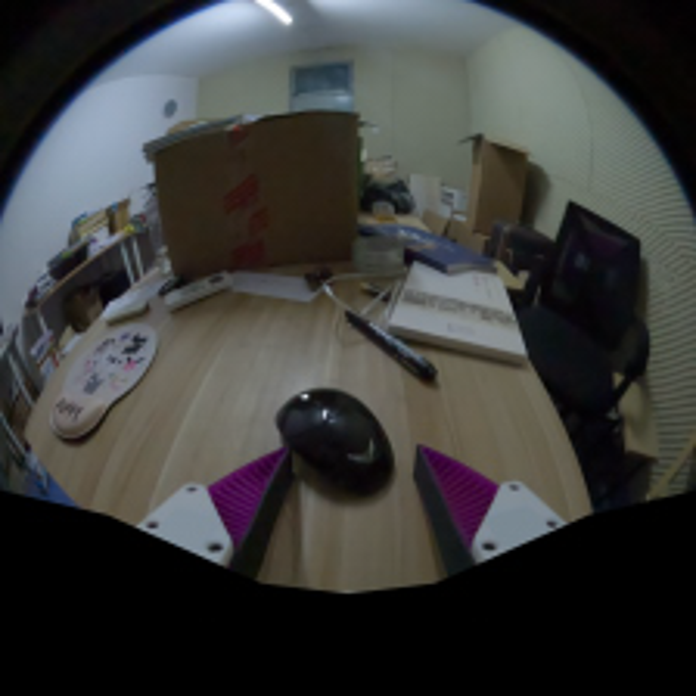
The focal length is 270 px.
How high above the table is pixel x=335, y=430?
roughly 0.041 m
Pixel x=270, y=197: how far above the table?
roughly 0.147 m
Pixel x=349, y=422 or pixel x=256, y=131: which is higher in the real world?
pixel x=256, y=131
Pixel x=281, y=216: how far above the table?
roughly 0.107 m
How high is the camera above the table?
roughly 0.194 m
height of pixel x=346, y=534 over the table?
roughly 0.000 m
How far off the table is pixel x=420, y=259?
roughly 0.024 m
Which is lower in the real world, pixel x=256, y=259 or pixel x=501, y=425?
pixel x=501, y=425
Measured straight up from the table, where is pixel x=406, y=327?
roughly 0.018 m
